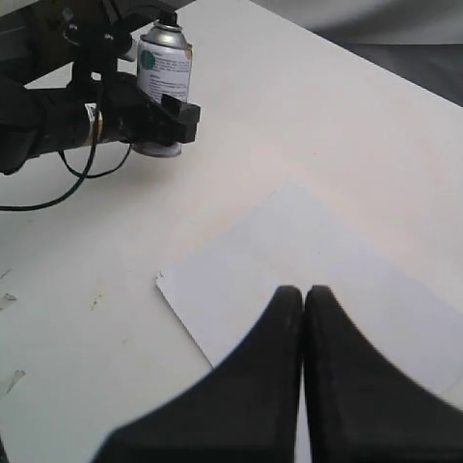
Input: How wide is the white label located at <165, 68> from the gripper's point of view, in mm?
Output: 57
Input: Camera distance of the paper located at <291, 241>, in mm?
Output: 590
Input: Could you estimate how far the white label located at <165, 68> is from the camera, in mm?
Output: 542
